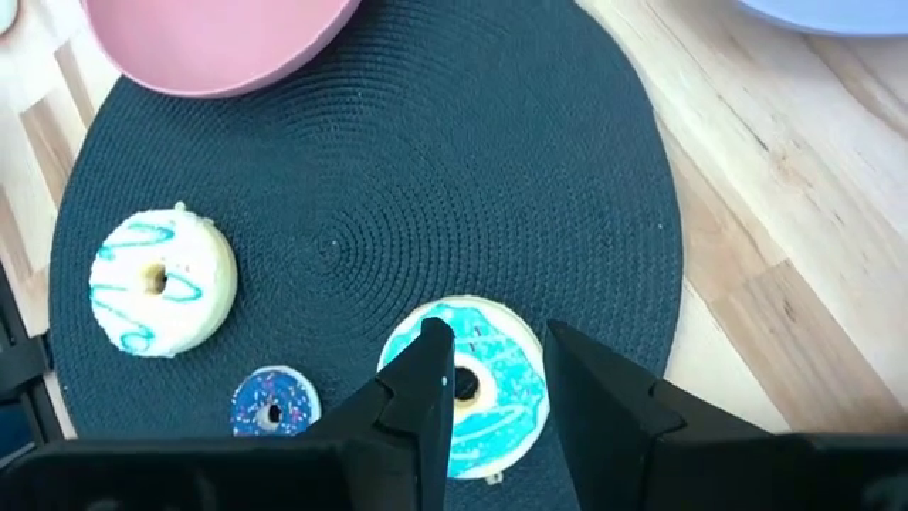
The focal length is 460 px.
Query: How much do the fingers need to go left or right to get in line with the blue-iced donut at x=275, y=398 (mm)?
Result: left 105
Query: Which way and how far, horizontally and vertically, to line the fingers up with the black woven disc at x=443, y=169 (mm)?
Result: left 17 / up 13
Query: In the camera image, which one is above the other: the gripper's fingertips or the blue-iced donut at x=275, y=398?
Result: the gripper's fingertips
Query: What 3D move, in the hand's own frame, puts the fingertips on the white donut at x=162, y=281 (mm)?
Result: left 177 / down 48 / forward 143
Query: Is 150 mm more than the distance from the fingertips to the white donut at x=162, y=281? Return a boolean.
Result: false
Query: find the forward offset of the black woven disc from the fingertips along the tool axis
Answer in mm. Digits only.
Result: 159
